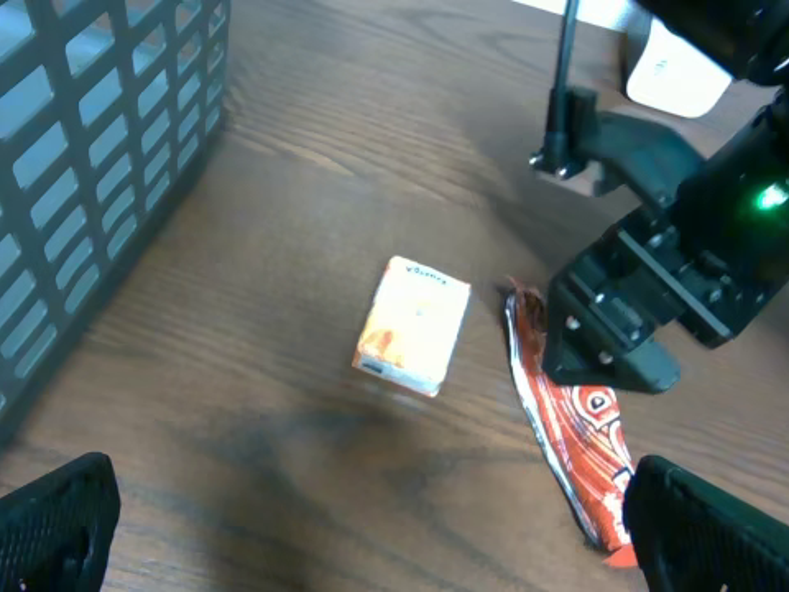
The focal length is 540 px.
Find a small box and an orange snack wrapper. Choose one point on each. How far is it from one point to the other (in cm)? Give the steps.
Small box: at (406, 342), depth ≈ 30.4 cm
Orange snack wrapper: at (574, 411), depth ≈ 30.8 cm
Difference across the image ≈ 10.6 cm
Depth difference = 30.8 - 30.4 = 0.4 cm
Distance = sqrt(difference across the image^2 + depth difference^2) = sqrt(10.6^2 + 0.4^2) = 10.6 cm
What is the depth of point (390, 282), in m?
0.32
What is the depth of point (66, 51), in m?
0.18
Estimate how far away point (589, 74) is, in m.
0.53
